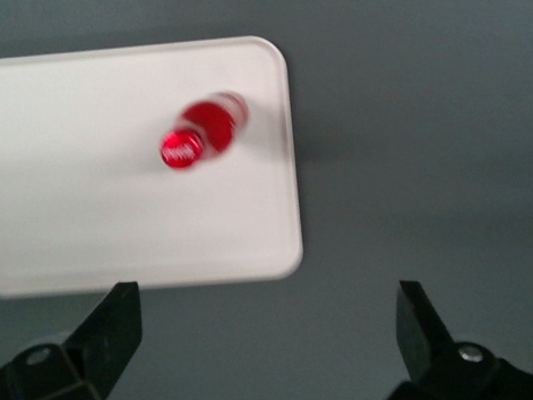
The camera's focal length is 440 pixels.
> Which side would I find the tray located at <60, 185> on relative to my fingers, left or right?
left
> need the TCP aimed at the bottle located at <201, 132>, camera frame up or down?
up
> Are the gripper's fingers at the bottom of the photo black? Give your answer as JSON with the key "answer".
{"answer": "yes"}
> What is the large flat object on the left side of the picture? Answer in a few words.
A white tray
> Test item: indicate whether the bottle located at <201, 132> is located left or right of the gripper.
left
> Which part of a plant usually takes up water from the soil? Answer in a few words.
The roots
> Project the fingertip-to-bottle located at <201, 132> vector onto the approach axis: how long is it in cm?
16.7 cm
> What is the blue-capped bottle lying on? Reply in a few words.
Its cap is red; it's on a tray
